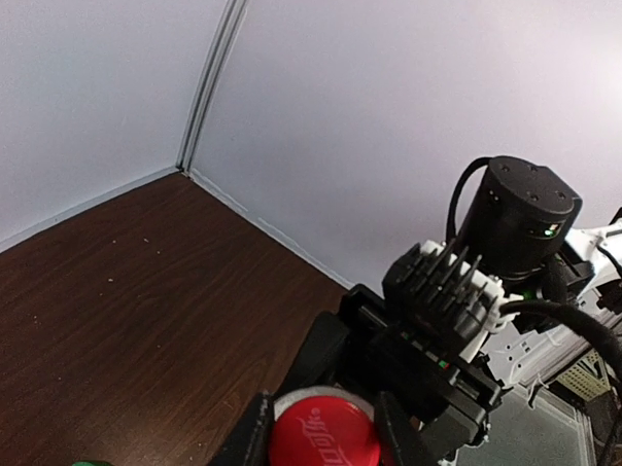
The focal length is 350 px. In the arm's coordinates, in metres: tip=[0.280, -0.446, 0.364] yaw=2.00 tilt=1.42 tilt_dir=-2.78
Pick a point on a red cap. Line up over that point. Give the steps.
Red cap: at (323, 430)
Where the gripper would land: (323, 409)
Error right in the image ≈ -0.003 m
Error up in the image ≈ -0.011 m
Image right, in the arm's axes = (cos(yaw), sin(yaw)) = (cos(2.00), sin(2.00)) = (-0.416, 0.909)
Image up, in the arm's axes = (-sin(yaw), cos(yaw)) = (-0.909, -0.416)
Move = error right × image right + error up × image up = -0.003 × (-0.416, 0.909) + (-0.011) × (-0.909, -0.416) = (0.011, 0.002) m
Goal = tip + move = (0.280, -0.446) + (0.011, 0.002) = (0.291, -0.444) m
Length of the move = √(0.011² + 0.002²) = 0.011 m
Lined up already (within 0.02 m)? 0.011 < 0.02, so yes
